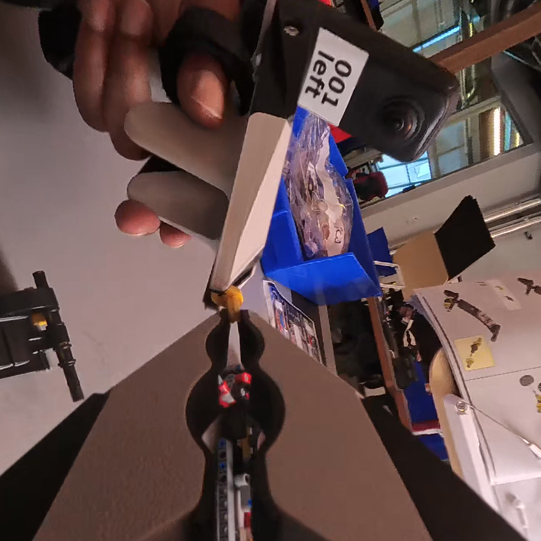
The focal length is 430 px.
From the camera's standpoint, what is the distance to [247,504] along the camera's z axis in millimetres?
259

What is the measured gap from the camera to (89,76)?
19.3cm

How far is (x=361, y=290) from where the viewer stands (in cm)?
64.0

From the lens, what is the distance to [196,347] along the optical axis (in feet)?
0.357

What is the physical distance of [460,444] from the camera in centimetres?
43.2

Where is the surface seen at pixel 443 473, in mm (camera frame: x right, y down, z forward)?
(31, 38, 74)

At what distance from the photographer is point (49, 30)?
206 mm

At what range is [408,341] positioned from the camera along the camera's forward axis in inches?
100.46

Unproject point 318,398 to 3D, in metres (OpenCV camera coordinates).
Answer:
(0.010, 0.030, 0.092)

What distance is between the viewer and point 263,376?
99 millimetres

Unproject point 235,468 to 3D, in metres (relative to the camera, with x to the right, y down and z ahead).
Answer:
(-0.025, 0.140, 0.274)

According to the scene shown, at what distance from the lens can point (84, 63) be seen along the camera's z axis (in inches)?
7.55
